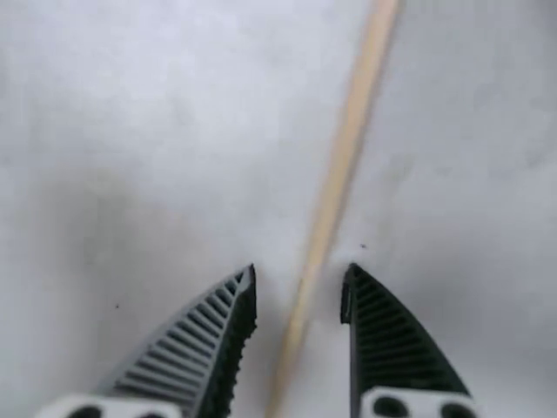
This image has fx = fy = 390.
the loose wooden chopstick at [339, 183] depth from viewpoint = 11.5 cm
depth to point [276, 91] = 10.7 cm
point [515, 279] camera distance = 12.2 cm
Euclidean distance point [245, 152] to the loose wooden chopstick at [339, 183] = 2.9 cm
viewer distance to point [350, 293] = 11.2 cm
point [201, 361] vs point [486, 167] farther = Point [486, 167]
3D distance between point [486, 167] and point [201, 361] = 9.1 cm
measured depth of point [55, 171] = 11.9 cm
